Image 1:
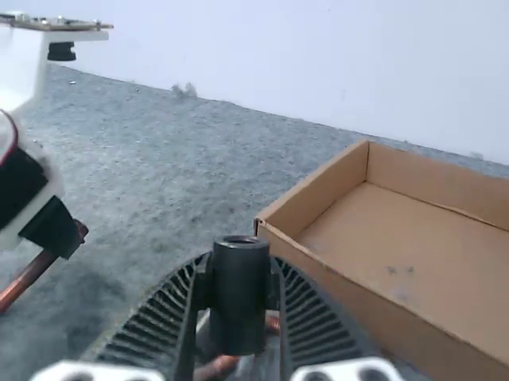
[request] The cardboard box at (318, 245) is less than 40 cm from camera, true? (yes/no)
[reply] Yes
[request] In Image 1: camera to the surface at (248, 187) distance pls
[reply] Approx. 34.1 cm
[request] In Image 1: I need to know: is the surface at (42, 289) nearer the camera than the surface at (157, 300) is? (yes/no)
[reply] No
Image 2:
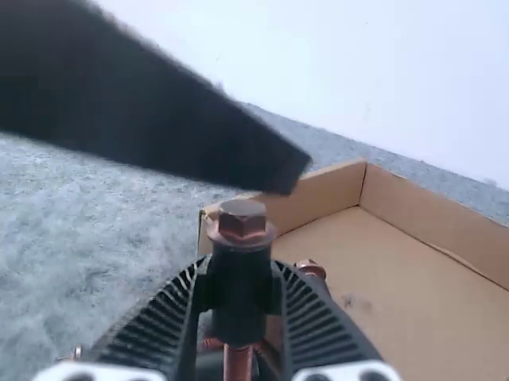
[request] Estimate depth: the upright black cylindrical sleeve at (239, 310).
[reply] Approx. 11.4 cm
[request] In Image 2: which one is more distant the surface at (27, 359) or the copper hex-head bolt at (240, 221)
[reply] The surface at (27, 359)
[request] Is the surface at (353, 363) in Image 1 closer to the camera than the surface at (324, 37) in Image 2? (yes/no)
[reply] Yes
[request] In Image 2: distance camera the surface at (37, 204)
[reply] Approx. 25.3 cm
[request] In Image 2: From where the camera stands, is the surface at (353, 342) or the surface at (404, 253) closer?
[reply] The surface at (353, 342)
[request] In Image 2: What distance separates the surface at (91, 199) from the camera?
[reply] Approx. 26.8 cm
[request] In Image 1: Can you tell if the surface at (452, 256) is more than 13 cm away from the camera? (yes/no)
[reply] Yes
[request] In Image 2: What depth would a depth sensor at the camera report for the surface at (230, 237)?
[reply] Approx. 10.9 cm
